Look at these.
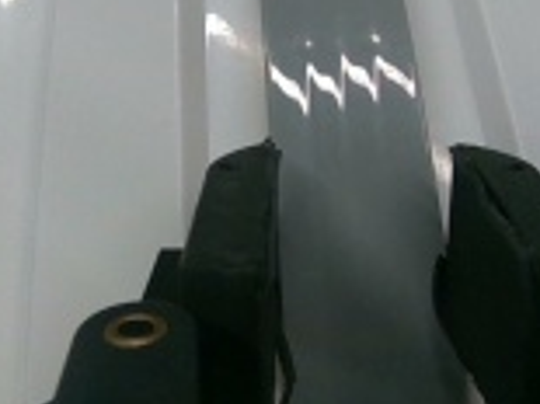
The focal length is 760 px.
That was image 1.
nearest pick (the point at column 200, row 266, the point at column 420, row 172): the point at column 200, row 266
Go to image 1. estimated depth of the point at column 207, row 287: 8.0 cm
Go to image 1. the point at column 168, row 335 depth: 7.3 cm
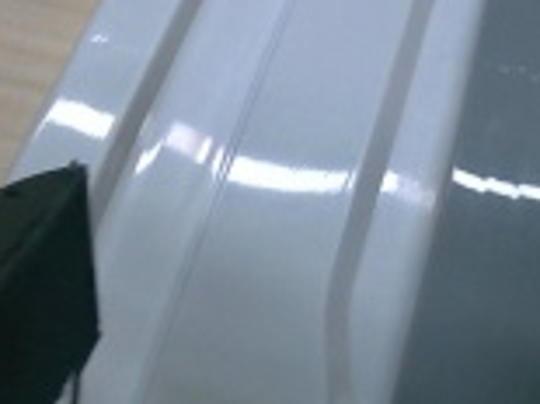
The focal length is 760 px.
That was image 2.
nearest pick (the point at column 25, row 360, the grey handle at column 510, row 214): the point at column 25, row 360
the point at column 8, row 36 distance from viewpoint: 16.3 cm
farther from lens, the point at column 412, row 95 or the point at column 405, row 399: the point at column 412, row 95
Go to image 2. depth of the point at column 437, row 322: 13.5 cm
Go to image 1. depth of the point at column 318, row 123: 16.0 cm
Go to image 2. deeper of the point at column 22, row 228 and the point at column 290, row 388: the point at column 290, row 388
